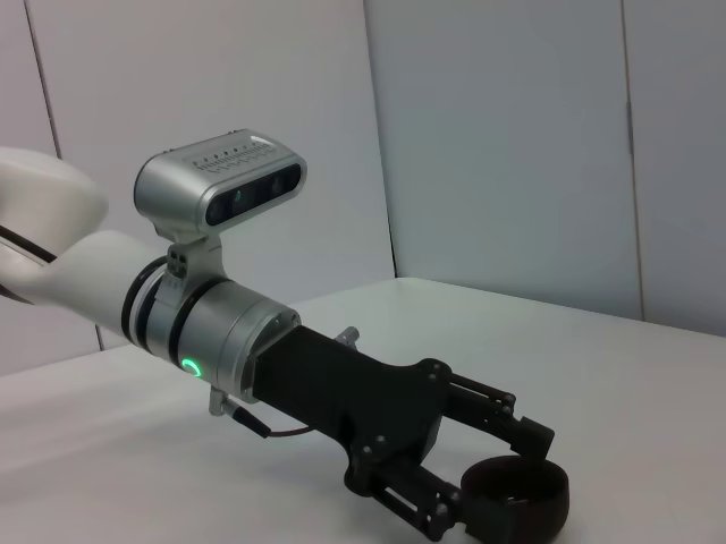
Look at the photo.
How much distance separates the camera from the surface at (303, 413) in centimeters? Just the number. -> 33.8
Between the surface at (79, 371) and the surface at (247, 178), which is further from where the shot was taken? -> surface at (79, 371)
Which has the larger depth value, the surface at (479, 458) or the surface at (509, 146)? -> surface at (509, 146)
How far do you reckon the surface at (509, 146) is from the surface at (79, 371) in centimeters? Just the number. -> 51.8
Find the depth of the surface at (533, 241). Report lengths in centimeters. Just the number. -> 76.3
